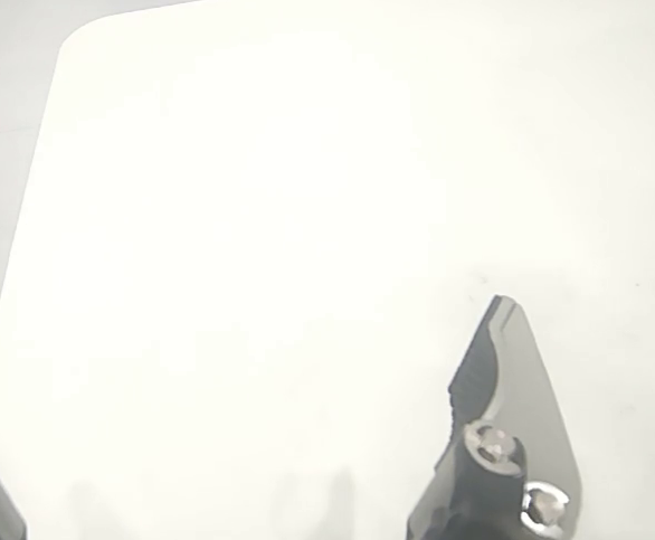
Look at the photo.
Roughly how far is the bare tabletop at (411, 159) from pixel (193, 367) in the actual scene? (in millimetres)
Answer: About 207 mm, straight-line.
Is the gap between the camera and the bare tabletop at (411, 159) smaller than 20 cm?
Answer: No
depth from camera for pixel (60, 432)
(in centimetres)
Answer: Roughly 26.5 cm.
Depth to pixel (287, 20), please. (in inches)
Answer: I'd estimate 19.2 in.
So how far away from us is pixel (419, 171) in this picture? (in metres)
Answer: Depth: 0.380 m.
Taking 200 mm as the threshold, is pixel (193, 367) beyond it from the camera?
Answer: Yes
